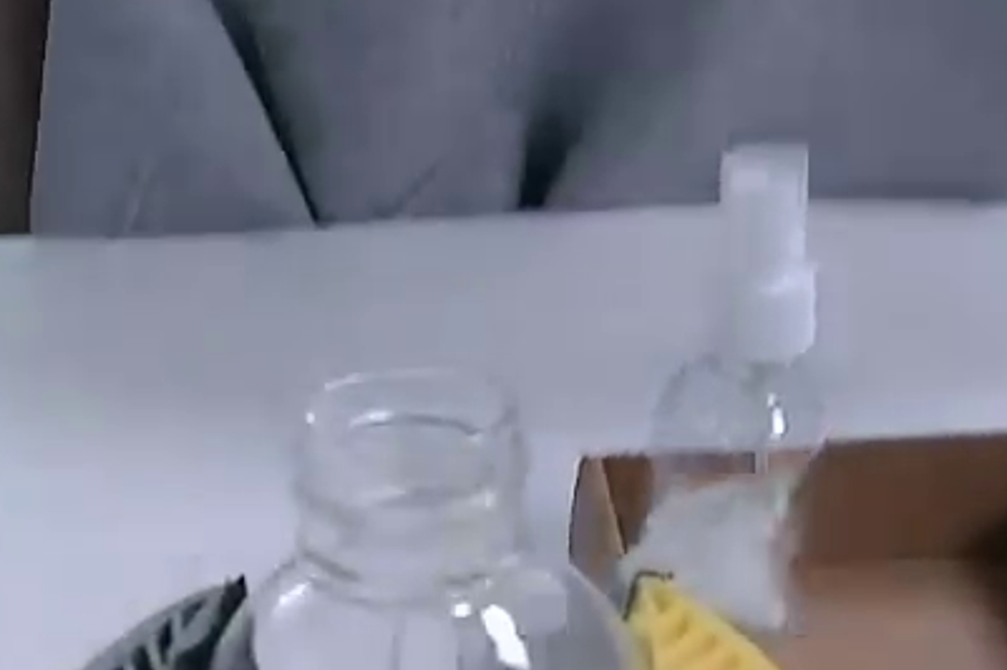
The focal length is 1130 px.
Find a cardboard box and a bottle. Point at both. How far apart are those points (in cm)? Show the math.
Cardboard box: pixel (978, 643), depth: about 32.2 cm
Bottle: pixel (736, 429), depth: about 26.2 cm
Difference across the image: about 10.8 cm
Depth difference = 32.2 - 26.2 = 6.0 cm
Straight-line distance = sqrt(difference across the image^2 + depth difference^2) = sqrt(10.8^2 + 6.0^2) = 12.4 cm
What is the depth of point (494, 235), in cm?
46.6
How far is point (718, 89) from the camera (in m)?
0.426
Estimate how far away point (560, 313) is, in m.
0.432
